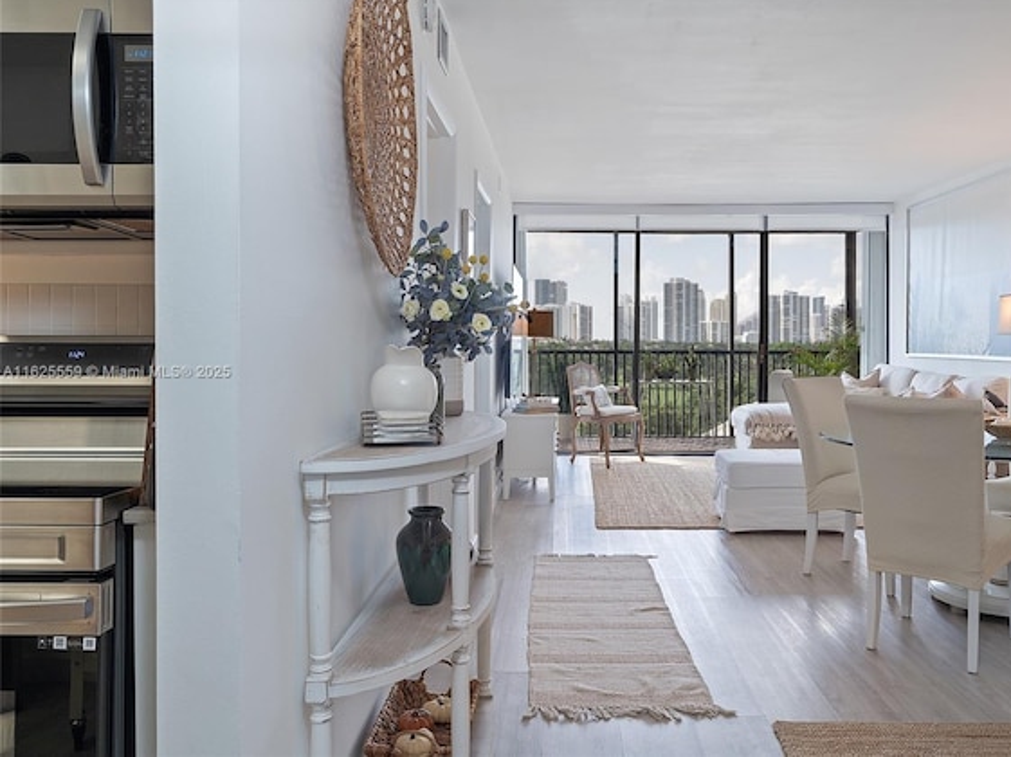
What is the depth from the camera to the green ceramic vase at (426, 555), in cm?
213.1
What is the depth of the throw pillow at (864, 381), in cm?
844.9
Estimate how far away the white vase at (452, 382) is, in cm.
297.9
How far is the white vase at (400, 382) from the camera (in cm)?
198.6
